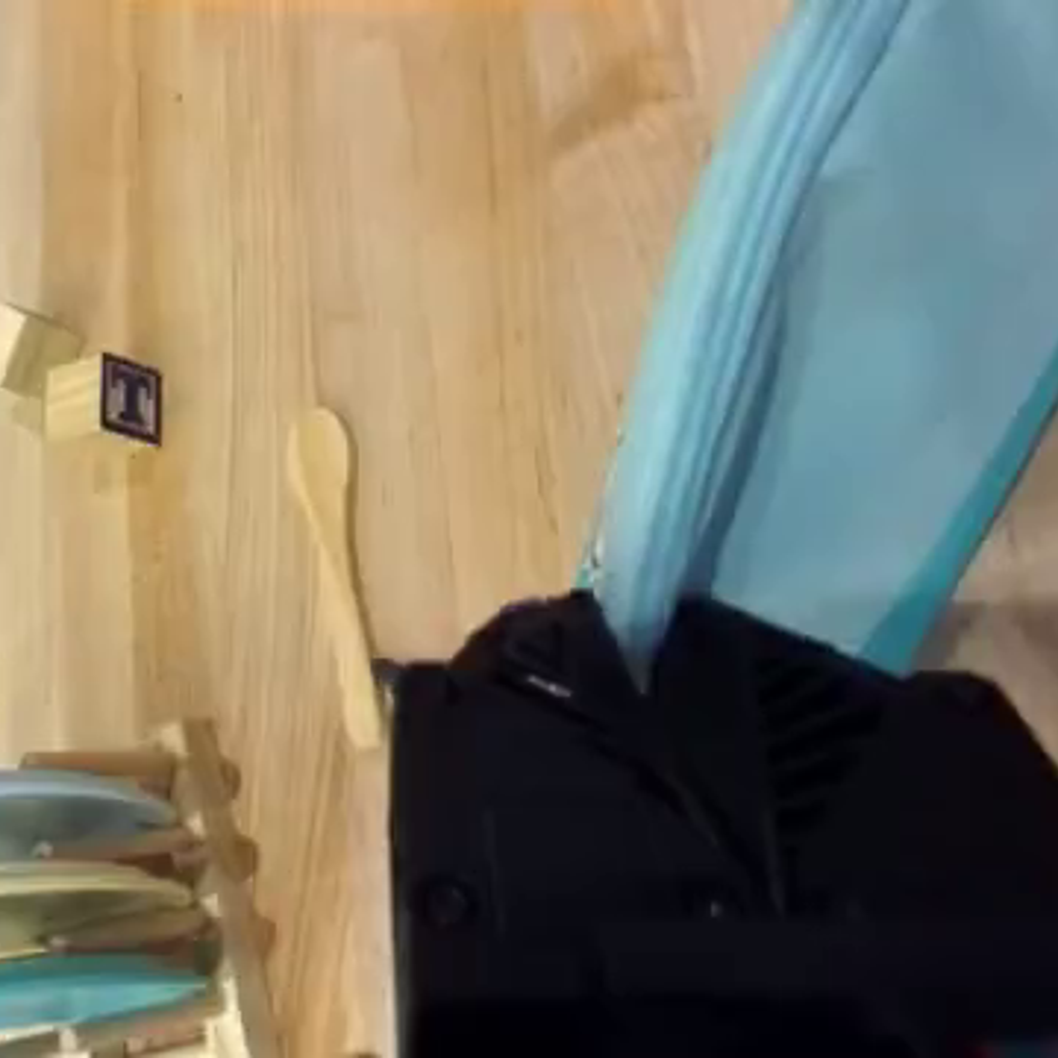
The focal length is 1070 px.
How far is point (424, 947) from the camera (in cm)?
10.3
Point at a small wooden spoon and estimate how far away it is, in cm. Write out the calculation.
Location: (318, 459)
Edges: (314, 409), (353, 745)
Apparent span = sqrt((353 - 314)^2 + (745 - 409)^2) = 338 px
Real span ≈ 10.9 cm
Depth = focal length * real span / apparent span = 1070 * 10.9 / 338 = 34.5 cm
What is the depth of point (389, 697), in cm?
32.0
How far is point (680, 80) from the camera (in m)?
0.299
